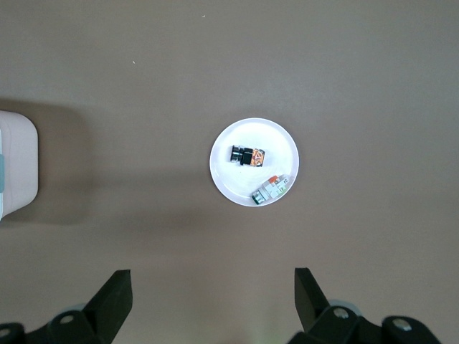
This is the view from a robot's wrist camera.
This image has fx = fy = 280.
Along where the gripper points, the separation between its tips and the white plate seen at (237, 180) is 17.0 in.
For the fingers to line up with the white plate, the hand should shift 1.1 in to the right.
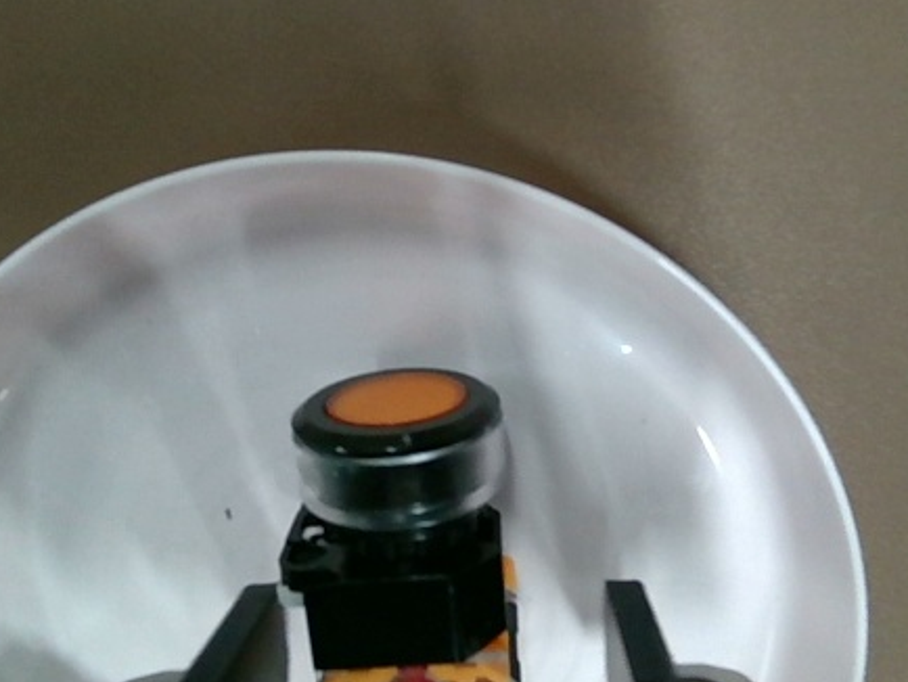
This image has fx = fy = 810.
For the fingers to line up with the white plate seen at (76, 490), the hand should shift 2.8 in to the left.
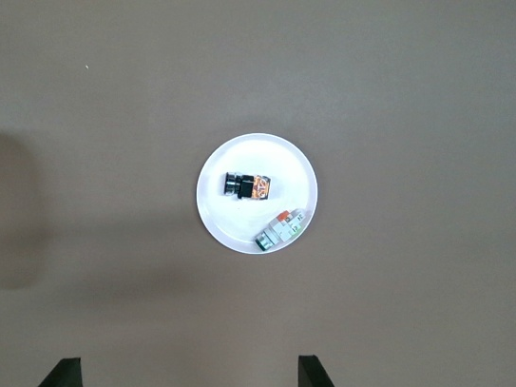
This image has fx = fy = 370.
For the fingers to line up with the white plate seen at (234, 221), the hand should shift 1.8 in to the right.
